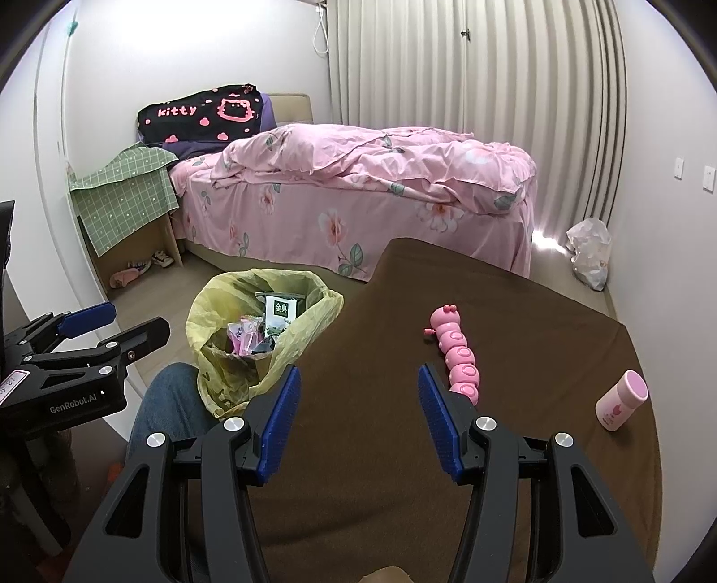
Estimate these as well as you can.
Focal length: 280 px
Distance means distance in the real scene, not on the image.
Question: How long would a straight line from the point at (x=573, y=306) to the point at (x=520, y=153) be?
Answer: 37.2in

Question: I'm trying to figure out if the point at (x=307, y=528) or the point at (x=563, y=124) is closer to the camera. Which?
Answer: The point at (x=307, y=528)

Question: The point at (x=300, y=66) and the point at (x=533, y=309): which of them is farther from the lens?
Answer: The point at (x=300, y=66)

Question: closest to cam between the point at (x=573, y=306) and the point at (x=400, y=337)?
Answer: The point at (x=400, y=337)

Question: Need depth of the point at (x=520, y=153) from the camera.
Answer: 38.5in

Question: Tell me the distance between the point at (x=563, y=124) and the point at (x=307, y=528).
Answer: 96.6in

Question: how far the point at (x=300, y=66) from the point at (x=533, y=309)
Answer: 112.6in

